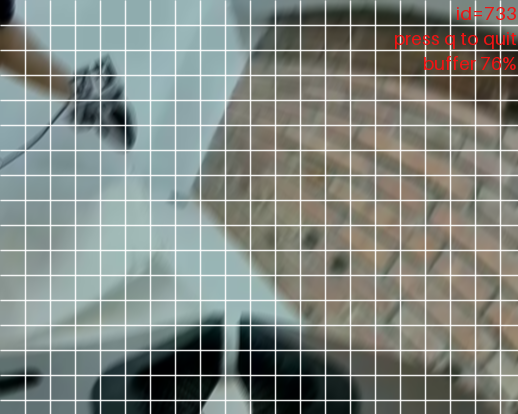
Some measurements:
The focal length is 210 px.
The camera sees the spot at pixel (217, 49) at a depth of 59.3 centimetres.
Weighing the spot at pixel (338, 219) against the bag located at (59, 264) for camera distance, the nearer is the bag located at (59, 264).
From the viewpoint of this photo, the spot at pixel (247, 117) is 62.3 centimetres away.
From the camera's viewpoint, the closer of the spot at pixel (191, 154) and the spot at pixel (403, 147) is the spot at pixel (403, 147).
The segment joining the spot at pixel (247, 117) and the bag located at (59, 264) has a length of 60.1 centimetres.
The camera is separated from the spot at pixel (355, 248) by 38.0 centimetres.
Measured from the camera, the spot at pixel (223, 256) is 50.3 centimetres away.
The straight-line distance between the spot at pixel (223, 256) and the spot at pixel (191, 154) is 41.6 centimetres.
